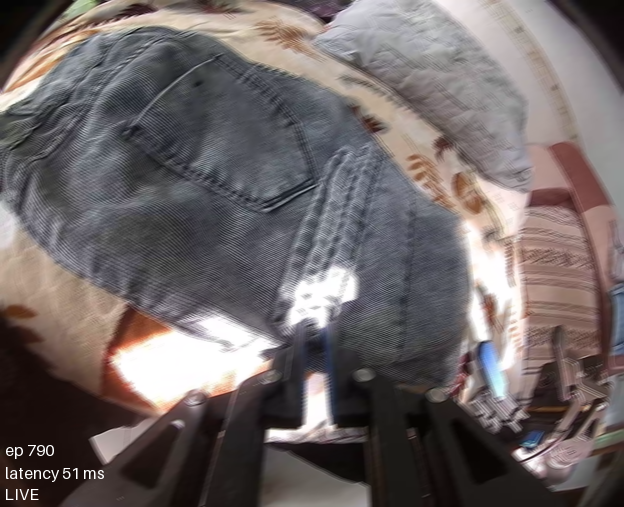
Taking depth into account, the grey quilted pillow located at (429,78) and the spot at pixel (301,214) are 0.456 m apart.
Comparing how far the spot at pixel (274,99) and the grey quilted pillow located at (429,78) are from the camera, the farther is the grey quilted pillow located at (429,78).
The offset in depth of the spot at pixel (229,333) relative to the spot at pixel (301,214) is -0.054 m.
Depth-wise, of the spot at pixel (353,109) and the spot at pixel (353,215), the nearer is the spot at pixel (353,215).
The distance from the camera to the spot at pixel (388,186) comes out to 0.190 m.
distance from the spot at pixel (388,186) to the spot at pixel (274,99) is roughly 0.121 m
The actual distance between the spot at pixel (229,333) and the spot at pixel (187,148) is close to 0.100 m.
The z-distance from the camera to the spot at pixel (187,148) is 0.106 m.
